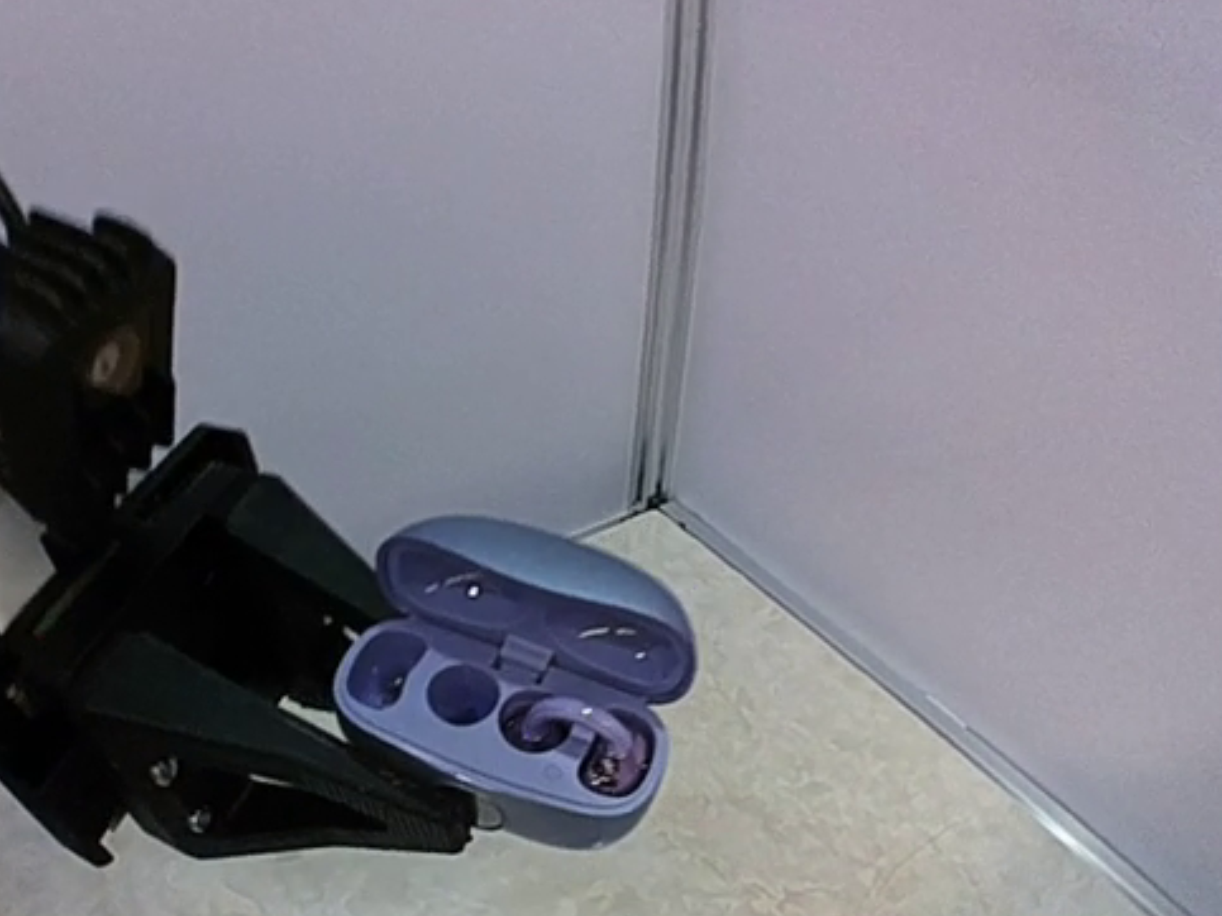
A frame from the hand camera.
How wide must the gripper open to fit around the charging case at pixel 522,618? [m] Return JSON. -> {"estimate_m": 0.06}
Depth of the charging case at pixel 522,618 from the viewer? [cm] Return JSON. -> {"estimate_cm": 16}
